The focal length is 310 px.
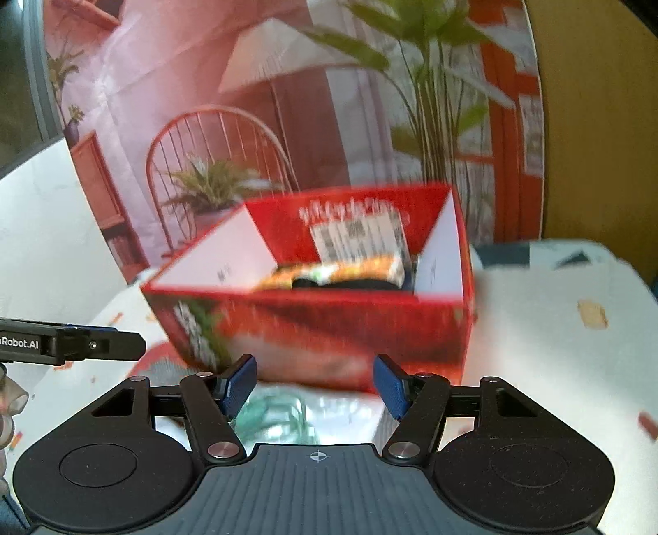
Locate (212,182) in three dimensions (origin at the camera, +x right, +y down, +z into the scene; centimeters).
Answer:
(-24.4, -24.9, 66.5)

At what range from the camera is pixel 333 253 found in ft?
1.49

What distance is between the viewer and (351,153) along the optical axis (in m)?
0.55

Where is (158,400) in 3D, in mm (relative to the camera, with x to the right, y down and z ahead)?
(-47, 34, 80)

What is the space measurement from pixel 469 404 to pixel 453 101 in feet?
1.78

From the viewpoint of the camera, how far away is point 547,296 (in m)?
0.32

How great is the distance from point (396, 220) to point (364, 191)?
0.06 meters

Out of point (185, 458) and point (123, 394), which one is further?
point (123, 394)

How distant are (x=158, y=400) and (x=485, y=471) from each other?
88 mm

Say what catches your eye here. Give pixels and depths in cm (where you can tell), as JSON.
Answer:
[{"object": "red cardboard box", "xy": [329, 329], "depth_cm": 21.8}, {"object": "black eye mask", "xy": [354, 284]}, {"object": "orange flowered cloth", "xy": [341, 268], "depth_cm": 37.4}]

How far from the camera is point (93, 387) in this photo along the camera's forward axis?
13.43 inches

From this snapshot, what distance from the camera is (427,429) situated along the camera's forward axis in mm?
62

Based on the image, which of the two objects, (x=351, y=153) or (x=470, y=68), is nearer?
(x=470, y=68)

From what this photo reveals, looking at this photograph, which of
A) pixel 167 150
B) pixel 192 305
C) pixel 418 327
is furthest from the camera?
pixel 167 150

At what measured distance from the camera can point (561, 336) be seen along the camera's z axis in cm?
26.3

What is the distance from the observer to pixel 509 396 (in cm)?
7.2

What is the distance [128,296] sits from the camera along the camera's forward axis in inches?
23.50

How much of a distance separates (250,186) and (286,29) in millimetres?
354
